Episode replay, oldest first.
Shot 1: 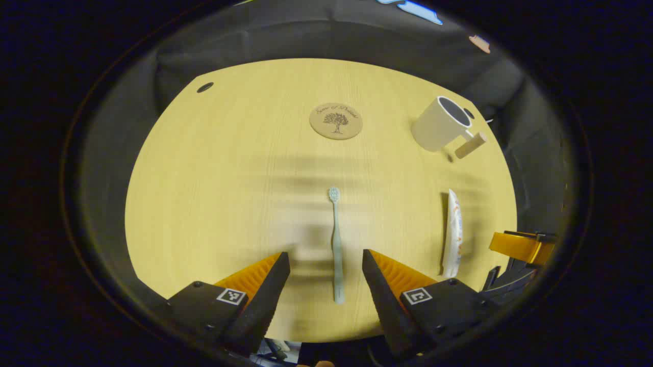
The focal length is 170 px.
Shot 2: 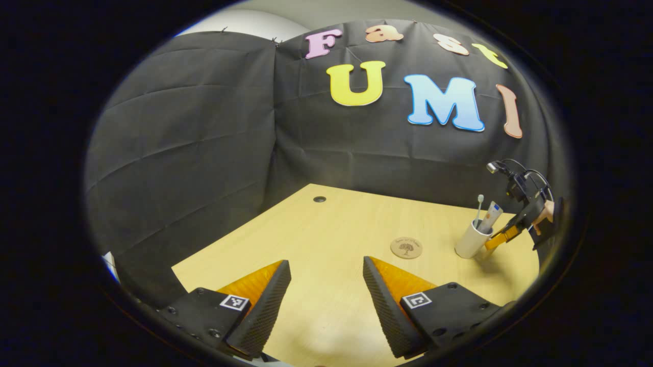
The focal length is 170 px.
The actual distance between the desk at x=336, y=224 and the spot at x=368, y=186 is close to 40.2 centimeters.
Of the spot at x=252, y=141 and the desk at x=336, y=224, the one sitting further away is the spot at x=252, y=141.
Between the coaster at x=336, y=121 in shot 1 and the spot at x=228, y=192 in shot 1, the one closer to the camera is the spot at x=228, y=192 in shot 1.
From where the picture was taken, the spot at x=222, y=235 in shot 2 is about 88.3 centimeters away.
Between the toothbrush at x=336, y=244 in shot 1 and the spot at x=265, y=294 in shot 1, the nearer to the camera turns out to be the spot at x=265, y=294 in shot 1.
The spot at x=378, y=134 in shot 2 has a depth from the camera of 78.3 centimeters.
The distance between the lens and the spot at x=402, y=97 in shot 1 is 29.0 centimeters.
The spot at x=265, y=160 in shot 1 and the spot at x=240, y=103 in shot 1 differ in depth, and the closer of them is the spot at x=265, y=160 in shot 1.
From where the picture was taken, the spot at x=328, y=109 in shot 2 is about 87.7 centimeters away.
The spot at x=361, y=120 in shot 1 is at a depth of 24.8 centimeters.
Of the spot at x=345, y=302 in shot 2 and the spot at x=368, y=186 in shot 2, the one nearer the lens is the spot at x=345, y=302 in shot 2.
